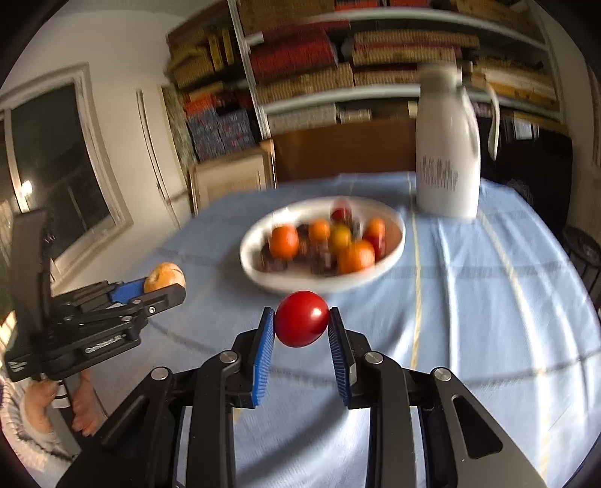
[request] Suppose a lens blur is added that grows stronger with distance from the camera. Which of the tall white plastic thermos jug or the small glossy red tomato seen at (301, 319) would be more blurred?
[reply] the tall white plastic thermos jug
[request] Which way would you flick the small glossy red tomato seen at (301, 319), right or left from the camera's view, to shrink its gap to the tall white plastic thermos jug?
[reply] right
[request] Compared with panning left, does panning the camera right carry less or more chance of the tall white plastic thermos jug blocking the middle of the view?
[reply] more
[request] If a printer prints this photo starting from its top edge, which of the tall white plastic thermos jug or the small glossy red tomato seen at (301, 319) gets printed first?
[reply] the tall white plastic thermos jug
